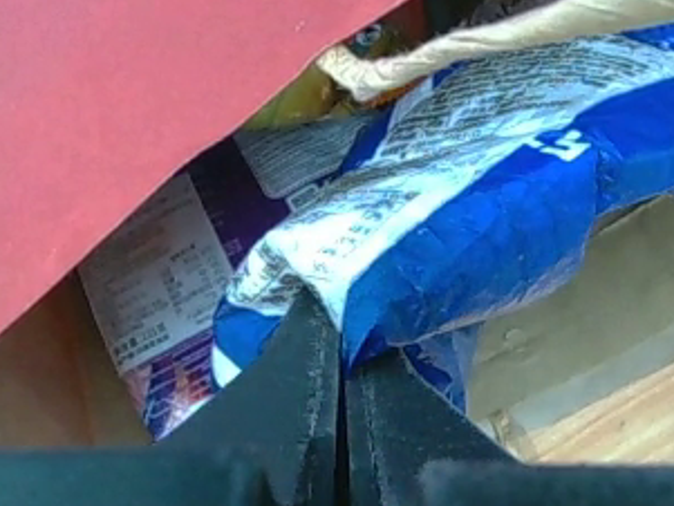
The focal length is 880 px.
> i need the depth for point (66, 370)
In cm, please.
Approximately 28.6 centimetres
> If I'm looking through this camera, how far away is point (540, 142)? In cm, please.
Approximately 13.3 centimetres
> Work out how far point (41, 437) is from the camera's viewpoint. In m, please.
Approximately 0.250 metres
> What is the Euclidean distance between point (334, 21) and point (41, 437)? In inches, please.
Approximately 5.9 inches
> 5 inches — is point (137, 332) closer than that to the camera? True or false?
False
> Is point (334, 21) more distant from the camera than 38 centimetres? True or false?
False
